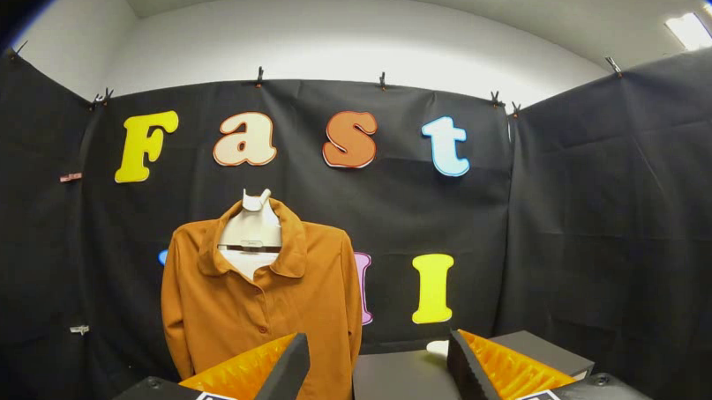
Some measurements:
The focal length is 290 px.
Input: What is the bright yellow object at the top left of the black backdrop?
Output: It is a decorative cutout of the letter F.
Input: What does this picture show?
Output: An orange-brown collared shirt hangs in front of a black cloth backdrop with colourful letters spelling "Fast" along the top, with two orange gripper fingers in the foreground.
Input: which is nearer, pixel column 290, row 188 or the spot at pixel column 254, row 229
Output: the spot at pixel column 254, row 229
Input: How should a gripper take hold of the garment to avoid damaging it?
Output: Gently pinch the fabric, without pulling the buttons.
